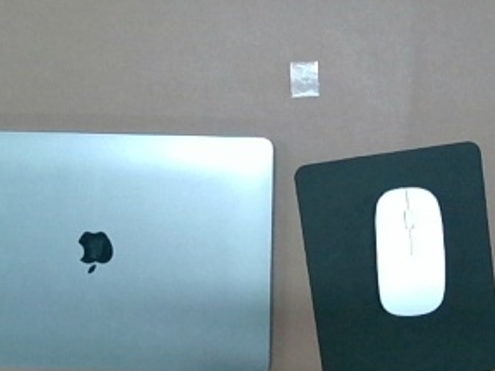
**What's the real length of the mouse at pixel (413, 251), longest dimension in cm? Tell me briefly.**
Best guess, 11.3 centimeters.

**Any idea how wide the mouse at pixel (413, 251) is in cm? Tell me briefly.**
5.9 centimeters

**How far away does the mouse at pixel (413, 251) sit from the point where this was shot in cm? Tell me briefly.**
The mouse at pixel (413, 251) sits about 58.9 centimeters away.

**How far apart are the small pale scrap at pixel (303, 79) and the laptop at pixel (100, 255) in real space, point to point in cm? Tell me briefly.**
approx 23.4 centimeters

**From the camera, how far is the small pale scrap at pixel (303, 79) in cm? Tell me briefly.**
Roughly 57.4 centimeters from the viewpoint.

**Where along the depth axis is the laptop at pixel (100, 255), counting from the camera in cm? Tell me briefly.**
Around 58.4 centimeters.

